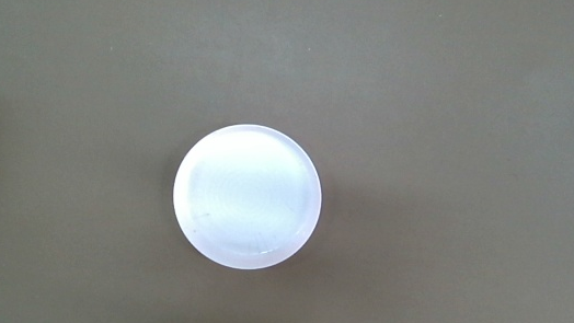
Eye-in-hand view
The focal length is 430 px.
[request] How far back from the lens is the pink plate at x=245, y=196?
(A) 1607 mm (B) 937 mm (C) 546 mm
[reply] C
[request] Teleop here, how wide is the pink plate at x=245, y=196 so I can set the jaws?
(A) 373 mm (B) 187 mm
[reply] B
